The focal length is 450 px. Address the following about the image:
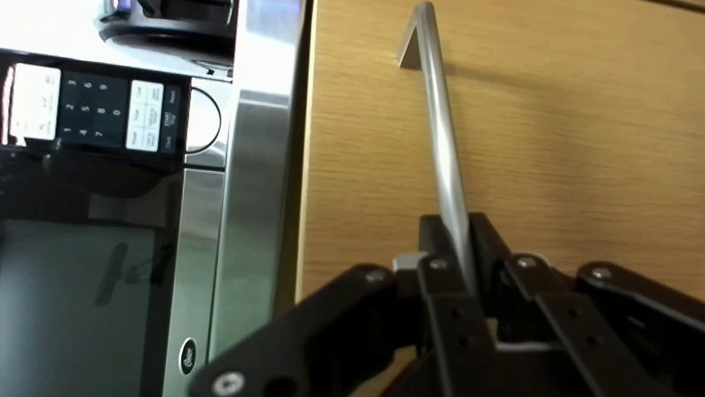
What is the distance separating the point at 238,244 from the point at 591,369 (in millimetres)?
234

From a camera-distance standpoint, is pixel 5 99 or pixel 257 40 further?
pixel 5 99

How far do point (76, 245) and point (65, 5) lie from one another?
0.292m

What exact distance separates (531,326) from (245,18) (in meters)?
0.247

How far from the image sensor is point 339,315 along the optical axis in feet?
0.339

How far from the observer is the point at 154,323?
1.535ft

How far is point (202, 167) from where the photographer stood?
18.46 inches

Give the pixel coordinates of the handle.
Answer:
[439,112]

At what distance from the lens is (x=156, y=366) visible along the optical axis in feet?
1.528

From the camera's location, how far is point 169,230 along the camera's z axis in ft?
1.529

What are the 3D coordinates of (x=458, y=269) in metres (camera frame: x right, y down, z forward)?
(0.030, 0.020, 0.124)

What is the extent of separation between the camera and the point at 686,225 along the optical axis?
174 millimetres

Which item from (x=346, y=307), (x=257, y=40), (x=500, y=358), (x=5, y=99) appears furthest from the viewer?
(x=5, y=99)

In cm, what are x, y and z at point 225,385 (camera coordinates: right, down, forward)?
(-2.3, 3.4, 8.5)

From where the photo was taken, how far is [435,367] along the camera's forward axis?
0.084 m

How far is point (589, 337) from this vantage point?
0.290ft

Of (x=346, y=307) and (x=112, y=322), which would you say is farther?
(x=112, y=322)

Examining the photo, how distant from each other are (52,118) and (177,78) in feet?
0.389
